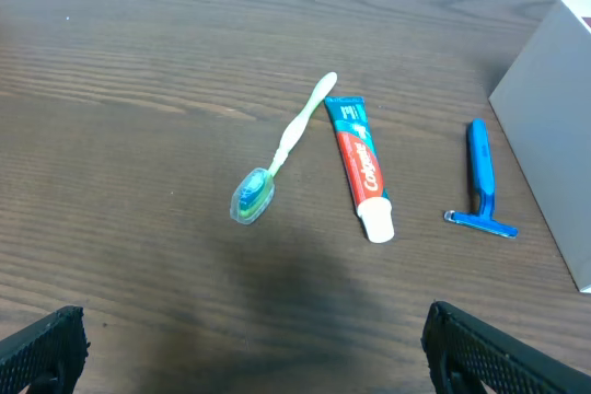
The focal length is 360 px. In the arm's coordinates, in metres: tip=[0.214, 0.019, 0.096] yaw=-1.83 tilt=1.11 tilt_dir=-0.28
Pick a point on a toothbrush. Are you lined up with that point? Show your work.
Toothbrush: at (253, 195)
Spot straight below the gripper: (236, 392)
Gap right in the image ≈ 0.007 m
Gap up in the image ≈ 0.113 m
Image right, in the arm's axes = (cos(yaw), sin(yaw)) = (cos(-1.83), sin(-1.83)) = (-0.256, -0.967)
Image up, in the arm's axes = (-sin(yaw), cos(yaw)) = (0.967, -0.256)
Move = gap right * image right + gap up * image up = 0.007 * (-0.256, -0.967) + 0.113 * (0.967, -0.256) = (0.107, -0.036) m
New position = tip + move = (0.214, 0.019) + (0.107, -0.036) = (0.321, -0.017) m
Distance to move = sqrt(0.107^2 + (-0.036)^2) = 0.113 m
Lined up (within 0.02 m)? 0.113 >= 0.02, so no
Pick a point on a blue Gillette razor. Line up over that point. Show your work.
Blue Gillette razor: at (479, 220)
Spot straight below the gripper: (236, 392)
Gap right in the image ≈ 0.158 m
Gap up in the image ≈ 0.101 m
Image right, in the arm's axes = (cos(yaw), sin(yaw)) = (cos(-1.83), sin(-1.83)) = (-0.256, -0.967)
Image up, in the arm's axes = (-sin(yaw), cos(yaw)) = (0.967, -0.256)
Move = gap right * image right + gap up * image up = 0.158 * (-0.256, -0.967) + 0.101 * (0.967, -0.256) = (0.057, -0.179) m
New position = tip + move = (0.214, 0.019) + (0.057, -0.179) = (0.271, -0.160) m
Distance to move = sqrt(0.057^2 + (-0.179)^2) = 0.188 m
Lined up before moving (within 0.02 m)? 0.188 >= 0.02, so no
